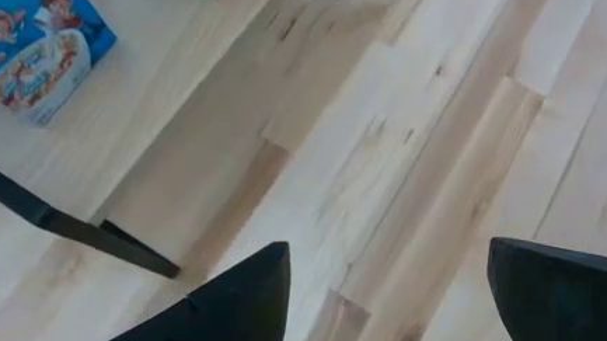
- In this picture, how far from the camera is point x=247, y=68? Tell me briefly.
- Looks like 456mm.
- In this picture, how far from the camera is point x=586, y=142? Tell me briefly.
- Looks like 402mm.
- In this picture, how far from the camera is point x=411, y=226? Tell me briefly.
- Looks like 388mm.
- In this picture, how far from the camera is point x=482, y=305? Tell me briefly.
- Looks like 359mm.
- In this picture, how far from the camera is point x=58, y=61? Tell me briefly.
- Looks like 257mm.
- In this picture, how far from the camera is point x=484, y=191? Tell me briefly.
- Looks like 393mm.
